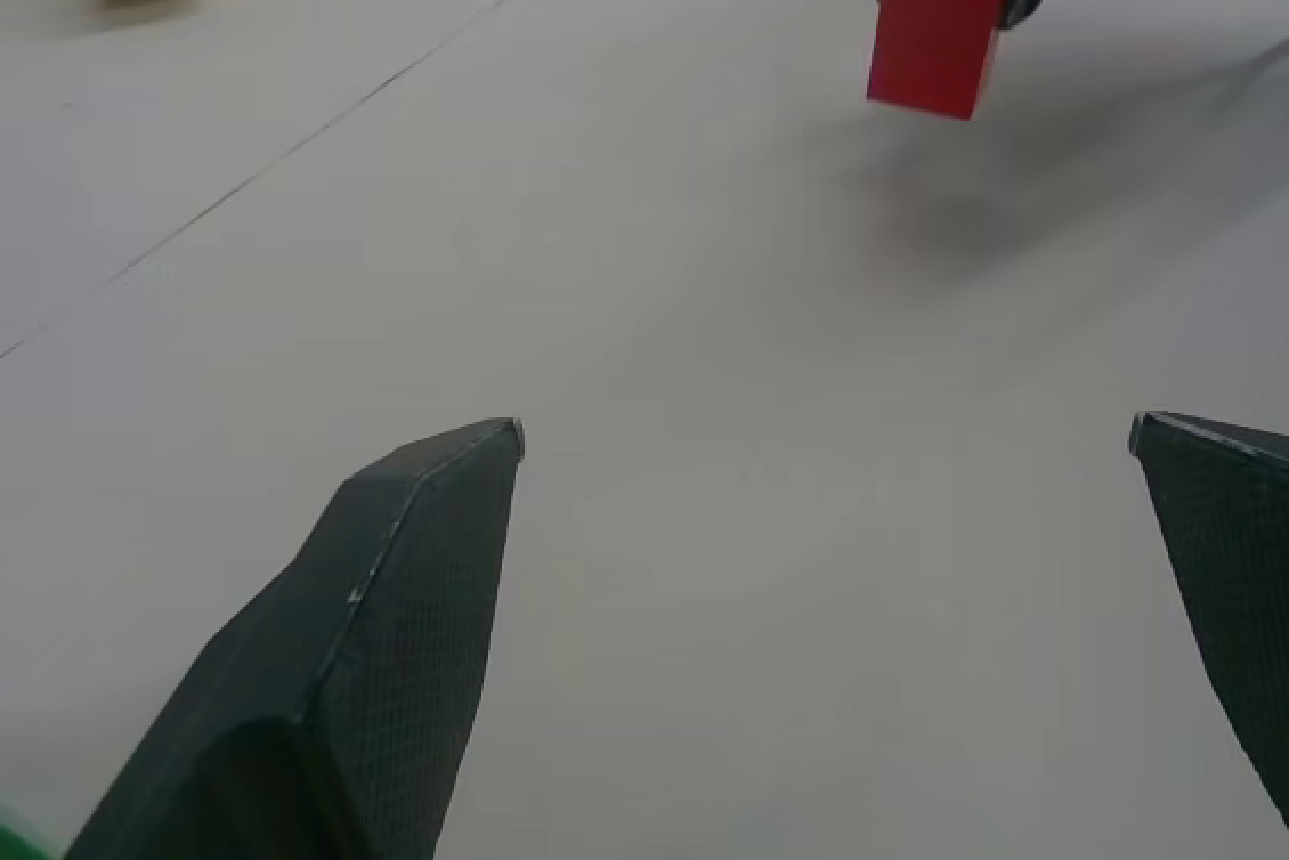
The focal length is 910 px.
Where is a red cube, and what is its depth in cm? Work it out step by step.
Location: (941, 21)
Edge pixels: (878, 5), (995, 34)
Size in pixels = √((995 − 878)² + (34 − 5)²) = 121 px
True size ≈ 3.5 cm
Distance from the camera = focal length × true size ÷ size in pixels = 910 × 3.5 ÷ 121 = 26.3 cm
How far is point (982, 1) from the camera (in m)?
0.253
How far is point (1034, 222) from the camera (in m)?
0.289
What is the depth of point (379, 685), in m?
0.064
